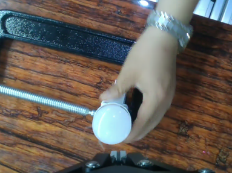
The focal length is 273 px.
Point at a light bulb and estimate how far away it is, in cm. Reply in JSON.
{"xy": [112, 123], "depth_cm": 33.2}
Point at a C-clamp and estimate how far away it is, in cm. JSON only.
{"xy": [49, 32], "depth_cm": 42.6}
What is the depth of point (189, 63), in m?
0.44
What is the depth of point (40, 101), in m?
0.42
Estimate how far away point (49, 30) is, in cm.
42.6
